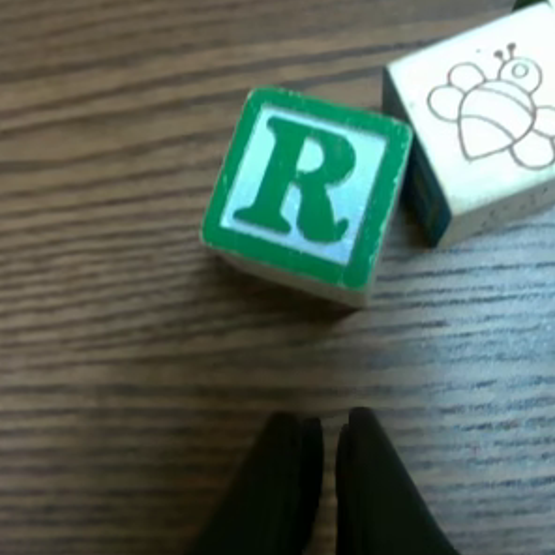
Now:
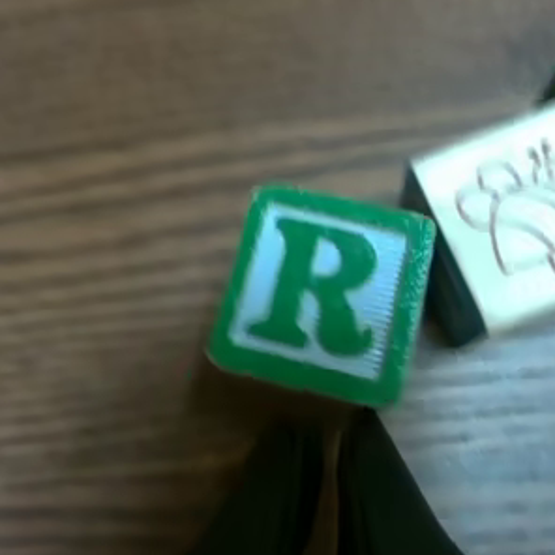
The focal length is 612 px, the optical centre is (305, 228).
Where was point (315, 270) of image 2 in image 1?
[300, 166]
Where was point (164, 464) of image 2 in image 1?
[167, 347]
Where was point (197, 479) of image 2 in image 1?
[197, 359]
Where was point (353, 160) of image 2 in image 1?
[341, 72]
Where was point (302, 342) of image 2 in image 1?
[285, 229]
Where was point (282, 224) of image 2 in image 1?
[272, 122]
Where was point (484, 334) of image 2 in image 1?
[449, 217]
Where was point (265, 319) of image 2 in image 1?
[252, 207]
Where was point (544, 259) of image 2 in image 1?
[504, 147]
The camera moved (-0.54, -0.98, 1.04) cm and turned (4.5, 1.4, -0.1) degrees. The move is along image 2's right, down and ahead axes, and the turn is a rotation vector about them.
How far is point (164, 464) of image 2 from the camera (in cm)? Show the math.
Match in image 1: (167, 347)
Lens distortion: small
With the camera's turn undone = (167, 347) rotated by (-4.5, -1.4, 0.1) degrees = (148, 398)
Parallax in y = 398 − 464 = -66 px
Pixels from centre = 398 − 228 = 170 px
Depth = (focal length × move down − pixels from centre × move ahead) / parallax = (612 × (-0.98) − 170 × 1.04) / (-66) = (-599.76 − 176.8) / (-66) = -776.56 / (-66) = 11.8 cm
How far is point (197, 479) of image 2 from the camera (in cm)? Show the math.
Match in image 1: (197, 359)
Lens distortion: small
With the camera's turn undone = (197, 359) rotated by (-4.5, -1.4, 0.1) degrees = (179, 411)
Parallax in y = 411 − 479 = -68 px
Pixels from centre = 411 − 228 = 183 px
Depth = (focal length × move down − pixels from centre × move ahead) / parallax = (612 × (-0.98) − 183 × 1.04) / (-68) = (-599.76 − 190.32) / (-68) = -790.08 / (-68) = 11.6 cm
